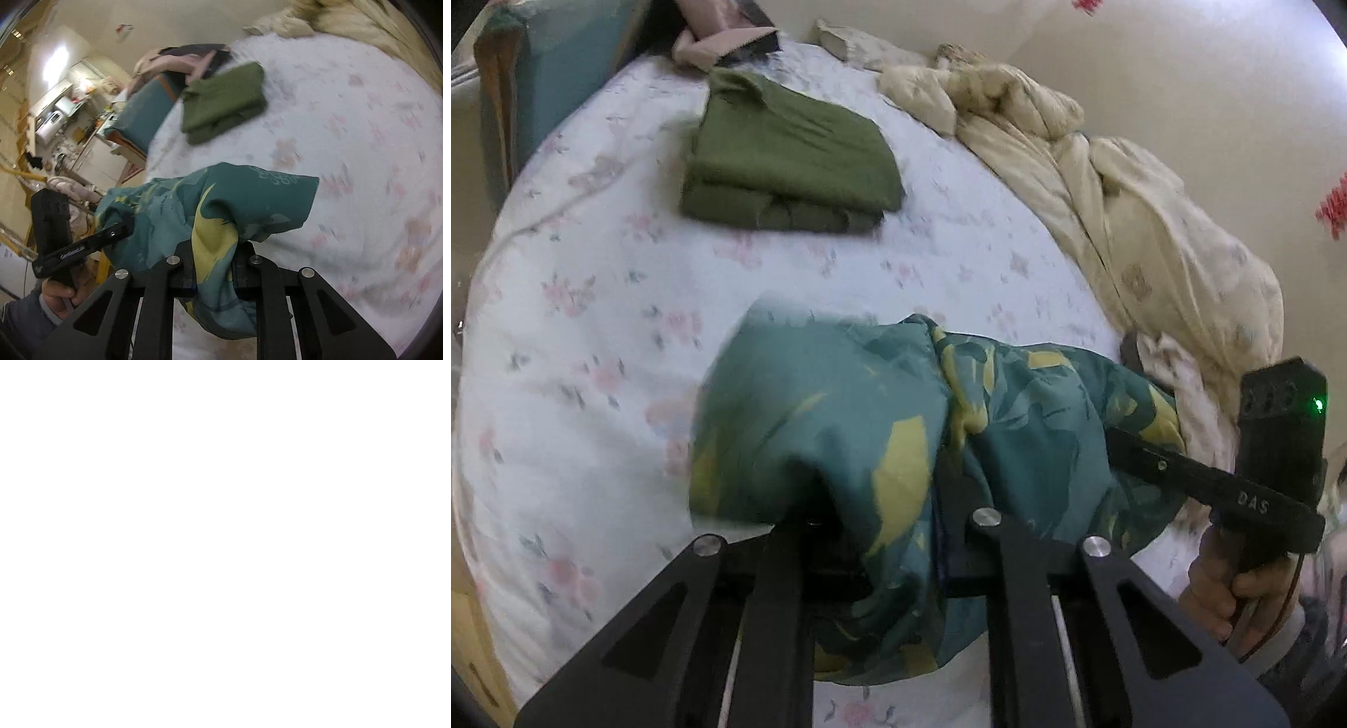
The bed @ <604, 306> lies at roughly 20.3cm from the camera.
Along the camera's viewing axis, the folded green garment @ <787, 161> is 31.6cm out.
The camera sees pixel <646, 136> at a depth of 28.9cm.
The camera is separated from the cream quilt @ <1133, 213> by 58.4cm.
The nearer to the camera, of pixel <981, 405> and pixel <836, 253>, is pixel <981, 405>.
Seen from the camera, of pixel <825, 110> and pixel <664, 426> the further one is pixel <825, 110>.
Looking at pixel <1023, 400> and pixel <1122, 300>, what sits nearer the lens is pixel <1023, 400>.
